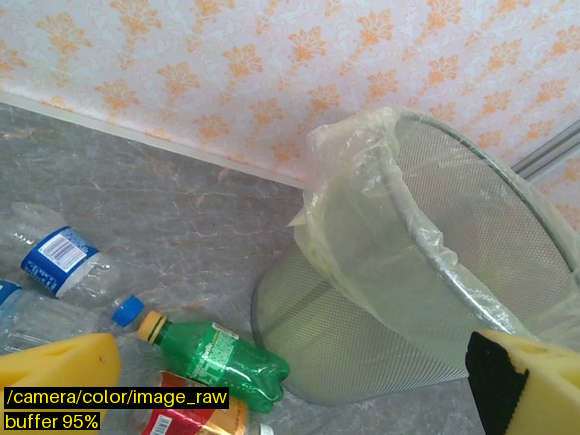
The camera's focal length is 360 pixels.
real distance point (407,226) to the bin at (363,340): 13.4 cm
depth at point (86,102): 51.7 cm
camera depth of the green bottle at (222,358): 35.2 cm
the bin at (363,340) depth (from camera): 32.1 cm
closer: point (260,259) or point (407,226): point (407,226)
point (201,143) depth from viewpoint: 60.5 cm
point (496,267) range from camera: 42.8 cm
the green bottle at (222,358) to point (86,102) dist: 41.7 cm
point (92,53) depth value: 46.3 cm
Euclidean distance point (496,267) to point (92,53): 57.9 cm
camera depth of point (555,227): 38.2 cm
